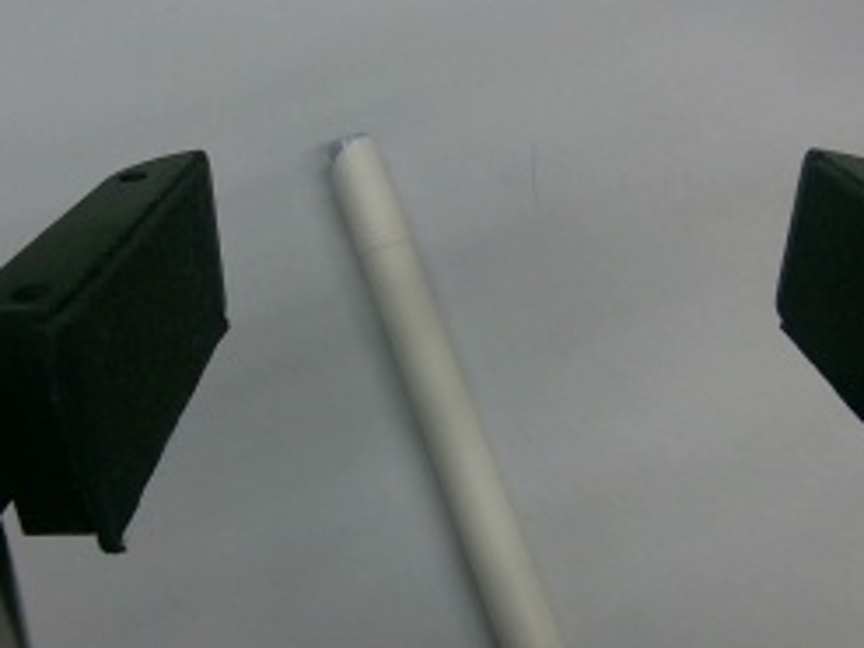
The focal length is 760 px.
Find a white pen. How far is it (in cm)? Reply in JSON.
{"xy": [428, 387], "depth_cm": 17.1}
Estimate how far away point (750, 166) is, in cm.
20.1
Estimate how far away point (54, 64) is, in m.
0.19
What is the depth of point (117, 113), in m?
0.19
